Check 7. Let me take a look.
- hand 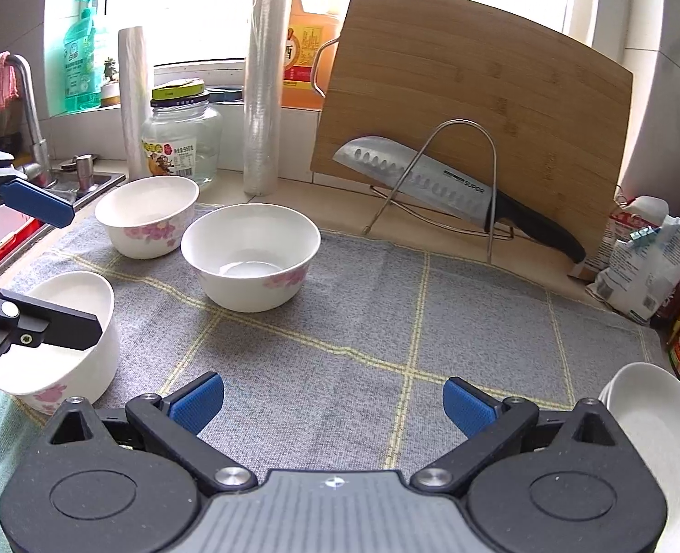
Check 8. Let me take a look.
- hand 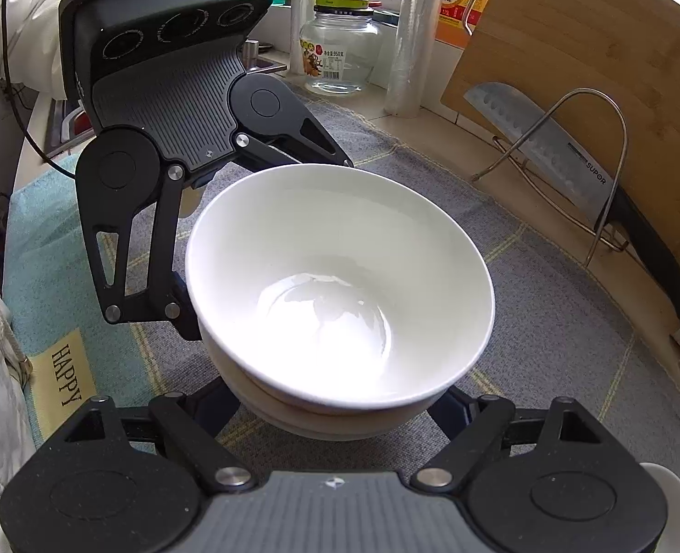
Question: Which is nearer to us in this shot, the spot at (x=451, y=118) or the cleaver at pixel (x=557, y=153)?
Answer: cleaver at pixel (x=557, y=153)

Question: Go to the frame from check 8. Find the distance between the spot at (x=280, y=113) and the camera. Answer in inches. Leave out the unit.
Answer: 6.7

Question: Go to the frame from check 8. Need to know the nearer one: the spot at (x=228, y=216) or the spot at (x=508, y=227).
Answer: spot at (x=228, y=216)

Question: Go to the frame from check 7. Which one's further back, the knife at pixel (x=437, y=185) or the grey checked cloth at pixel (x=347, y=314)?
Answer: knife

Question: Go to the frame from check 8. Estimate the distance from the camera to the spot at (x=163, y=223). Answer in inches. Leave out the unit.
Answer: 5.3

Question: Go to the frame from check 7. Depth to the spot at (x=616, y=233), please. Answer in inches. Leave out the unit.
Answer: 13.2

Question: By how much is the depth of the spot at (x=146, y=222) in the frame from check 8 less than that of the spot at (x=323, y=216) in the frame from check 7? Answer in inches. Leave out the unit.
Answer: 6.0

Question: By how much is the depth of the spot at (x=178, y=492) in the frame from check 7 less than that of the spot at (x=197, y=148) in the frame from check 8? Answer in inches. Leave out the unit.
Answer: 3.9

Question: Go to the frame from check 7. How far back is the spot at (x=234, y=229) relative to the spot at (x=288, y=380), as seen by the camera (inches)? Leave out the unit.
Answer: 3.0

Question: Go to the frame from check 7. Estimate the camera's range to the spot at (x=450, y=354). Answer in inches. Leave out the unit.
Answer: 9.8

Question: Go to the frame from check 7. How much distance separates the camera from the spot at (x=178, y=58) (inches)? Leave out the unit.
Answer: 20.6

